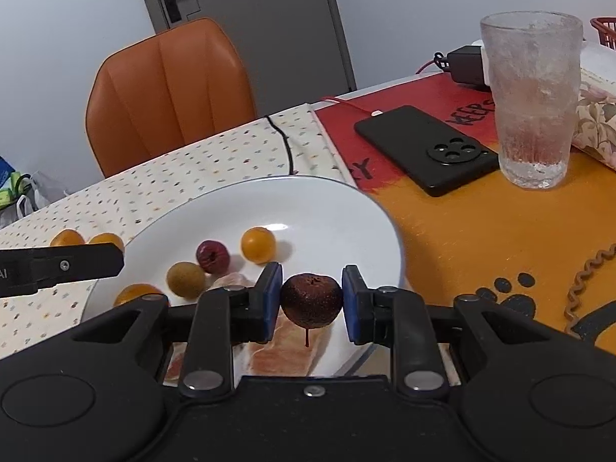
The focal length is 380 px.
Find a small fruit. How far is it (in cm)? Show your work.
Pixel: (257, 244)
Opposite edges: (258, 227), (258, 264)
Apparent size = 264 − 227 = 37 px
True size ≈ 2.6 cm
Depth = focal length × true size / apparent size = 380 × 2.6 / 37 = 26.7 cm
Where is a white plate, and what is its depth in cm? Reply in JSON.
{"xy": [327, 226], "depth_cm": 25.7}
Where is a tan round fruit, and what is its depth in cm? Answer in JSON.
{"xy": [184, 278], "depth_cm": 23.9}
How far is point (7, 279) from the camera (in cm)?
10.4
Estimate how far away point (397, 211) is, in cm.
29.0
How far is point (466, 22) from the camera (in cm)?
84.9
